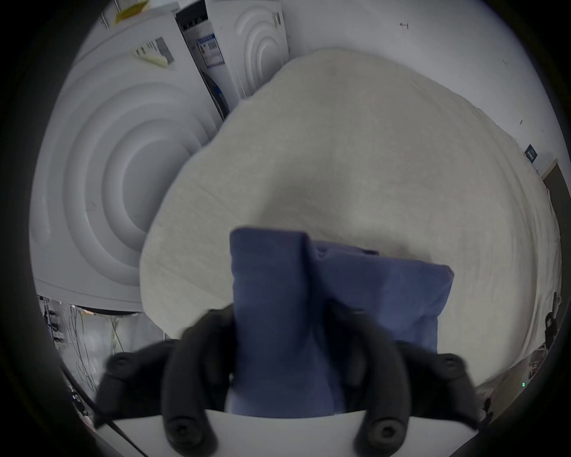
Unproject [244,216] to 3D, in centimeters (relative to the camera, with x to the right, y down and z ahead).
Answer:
(-5.3, -1.6, 21.1)

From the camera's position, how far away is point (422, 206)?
0.623 ft

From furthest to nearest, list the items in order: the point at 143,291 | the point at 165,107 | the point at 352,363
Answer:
the point at 165,107 → the point at 143,291 → the point at 352,363

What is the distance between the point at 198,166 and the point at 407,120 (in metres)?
0.424

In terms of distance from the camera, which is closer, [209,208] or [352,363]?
[352,363]

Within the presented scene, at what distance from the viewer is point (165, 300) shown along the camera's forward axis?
19.1cm

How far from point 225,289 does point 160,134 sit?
1.226ft

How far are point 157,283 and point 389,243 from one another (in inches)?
12.82

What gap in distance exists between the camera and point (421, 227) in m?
0.181

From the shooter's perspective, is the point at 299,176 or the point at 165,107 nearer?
the point at 299,176

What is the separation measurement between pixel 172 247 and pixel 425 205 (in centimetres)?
37.1

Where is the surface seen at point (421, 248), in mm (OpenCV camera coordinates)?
(176, 25, 173)

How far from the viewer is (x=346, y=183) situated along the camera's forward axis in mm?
213

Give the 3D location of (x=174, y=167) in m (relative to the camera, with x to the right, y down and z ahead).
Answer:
(-0.292, -0.160, 0.360)

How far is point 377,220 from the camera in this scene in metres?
0.192

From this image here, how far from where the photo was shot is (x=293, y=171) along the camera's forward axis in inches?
8.92

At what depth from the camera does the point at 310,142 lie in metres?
0.243

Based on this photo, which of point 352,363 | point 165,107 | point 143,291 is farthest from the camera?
point 165,107

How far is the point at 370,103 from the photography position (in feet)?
0.892

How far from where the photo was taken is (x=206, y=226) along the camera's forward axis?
0.211 meters

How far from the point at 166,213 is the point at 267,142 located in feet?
0.648

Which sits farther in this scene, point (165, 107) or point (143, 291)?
point (165, 107)

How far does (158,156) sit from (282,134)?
301 mm
